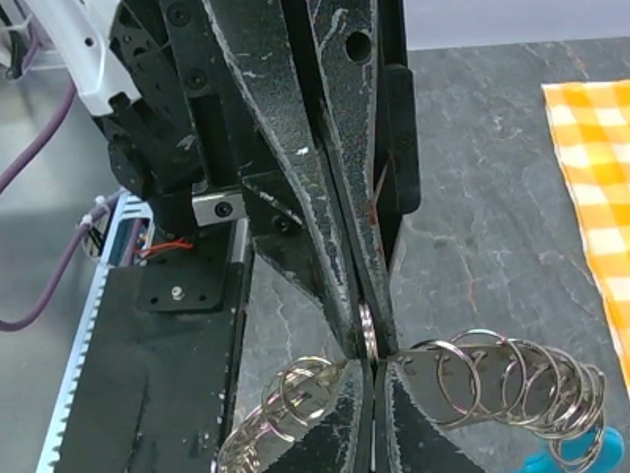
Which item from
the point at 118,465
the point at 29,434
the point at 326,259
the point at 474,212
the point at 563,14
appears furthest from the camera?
the point at 563,14

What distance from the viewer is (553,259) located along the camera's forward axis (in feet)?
1.598

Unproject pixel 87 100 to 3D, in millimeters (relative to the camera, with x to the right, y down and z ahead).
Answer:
(-152, -90, 443)

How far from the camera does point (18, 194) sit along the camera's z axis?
24.93 inches

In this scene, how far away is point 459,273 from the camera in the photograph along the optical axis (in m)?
0.493

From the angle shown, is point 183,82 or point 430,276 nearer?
point 183,82

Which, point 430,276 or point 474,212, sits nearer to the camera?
point 430,276

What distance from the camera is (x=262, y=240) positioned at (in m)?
0.202

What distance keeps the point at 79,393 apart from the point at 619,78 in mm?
584

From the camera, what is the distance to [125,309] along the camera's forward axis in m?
0.517

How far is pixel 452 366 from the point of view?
149 mm

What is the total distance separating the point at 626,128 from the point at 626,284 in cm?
18.7

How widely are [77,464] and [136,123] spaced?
24.0 cm

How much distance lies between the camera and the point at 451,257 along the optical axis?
19.89 inches

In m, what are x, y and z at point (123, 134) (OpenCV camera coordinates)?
(-0.131, -0.069, 0.453)

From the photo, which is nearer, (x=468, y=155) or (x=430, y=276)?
(x=430, y=276)

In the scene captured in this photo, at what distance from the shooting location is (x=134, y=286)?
53.2 centimetres

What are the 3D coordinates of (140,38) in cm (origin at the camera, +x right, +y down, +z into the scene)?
(-8.4, -9.5, 32.0)

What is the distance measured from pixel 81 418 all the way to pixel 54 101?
0.401 meters

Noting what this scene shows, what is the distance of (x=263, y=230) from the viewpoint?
0.202m

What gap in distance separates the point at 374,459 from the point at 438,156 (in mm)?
518

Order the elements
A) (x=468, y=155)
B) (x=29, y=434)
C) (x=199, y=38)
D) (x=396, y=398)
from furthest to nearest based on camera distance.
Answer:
(x=468, y=155) > (x=29, y=434) > (x=199, y=38) > (x=396, y=398)

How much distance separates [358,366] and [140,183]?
363mm
